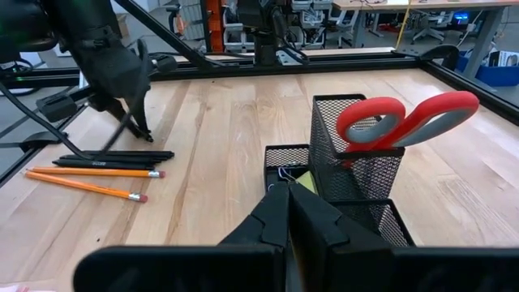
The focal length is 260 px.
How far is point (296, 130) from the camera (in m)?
0.408
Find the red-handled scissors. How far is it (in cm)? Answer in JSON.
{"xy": [399, 130], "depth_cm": 16.4}
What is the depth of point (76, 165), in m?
0.343
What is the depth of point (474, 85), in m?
0.484
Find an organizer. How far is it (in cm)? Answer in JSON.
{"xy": [361, 182], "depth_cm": 22.4}
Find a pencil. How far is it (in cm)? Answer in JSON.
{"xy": [132, 195], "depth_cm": 29.4}
